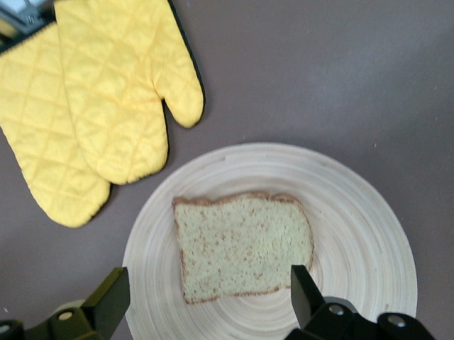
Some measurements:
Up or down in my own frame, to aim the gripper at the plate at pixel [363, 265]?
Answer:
Move the gripper down.
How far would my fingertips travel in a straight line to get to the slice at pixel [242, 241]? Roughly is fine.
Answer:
My estimate: 5 inches.
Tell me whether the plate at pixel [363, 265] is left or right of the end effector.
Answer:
Right, I think.
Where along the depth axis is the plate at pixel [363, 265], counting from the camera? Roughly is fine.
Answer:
It's 11 inches away.
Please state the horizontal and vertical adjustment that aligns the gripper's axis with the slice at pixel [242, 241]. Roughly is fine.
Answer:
You'd move 1 inch right and 1 inch down.
